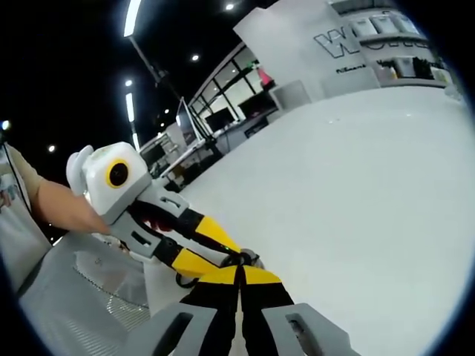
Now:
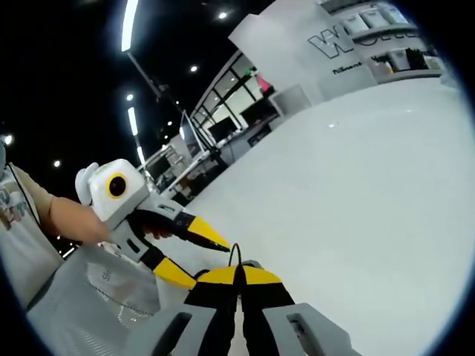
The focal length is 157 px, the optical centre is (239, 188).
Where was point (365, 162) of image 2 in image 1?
[366, 159]
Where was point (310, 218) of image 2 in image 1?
[308, 212]
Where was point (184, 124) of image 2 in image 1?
[181, 112]
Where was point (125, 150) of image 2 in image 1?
[120, 135]
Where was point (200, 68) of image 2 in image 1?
[202, 58]
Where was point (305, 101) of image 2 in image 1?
[305, 97]
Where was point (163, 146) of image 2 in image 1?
[159, 134]
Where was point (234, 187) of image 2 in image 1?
[228, 176]
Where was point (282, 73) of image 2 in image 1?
[284, 67]
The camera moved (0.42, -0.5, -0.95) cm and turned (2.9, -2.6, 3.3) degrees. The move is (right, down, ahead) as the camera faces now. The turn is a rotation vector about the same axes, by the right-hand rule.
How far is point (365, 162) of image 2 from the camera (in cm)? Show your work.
In image 1: (366, 159)
Lens distortion: too large to triangulate
Estimated depth ~ 18.1 cm
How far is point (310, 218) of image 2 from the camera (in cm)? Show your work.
In image 1: (308, 212)
Lens distortion: too large to triangulate
Estimated depth ~ 17.6 cm
